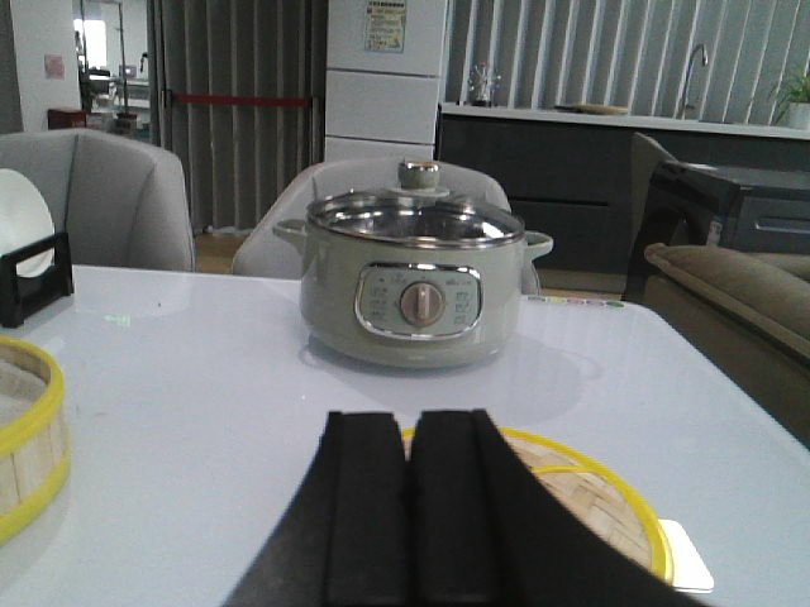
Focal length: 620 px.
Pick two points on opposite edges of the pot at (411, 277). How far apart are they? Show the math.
True size ≈ 18.2 cm
Opposite edges: (404, 365), (415, 195)
Size in pixels = √((415 - 404)² + (365 - 195)²) = 170 px
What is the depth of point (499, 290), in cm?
63.0
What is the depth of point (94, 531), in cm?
39.7
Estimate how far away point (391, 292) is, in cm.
58.7
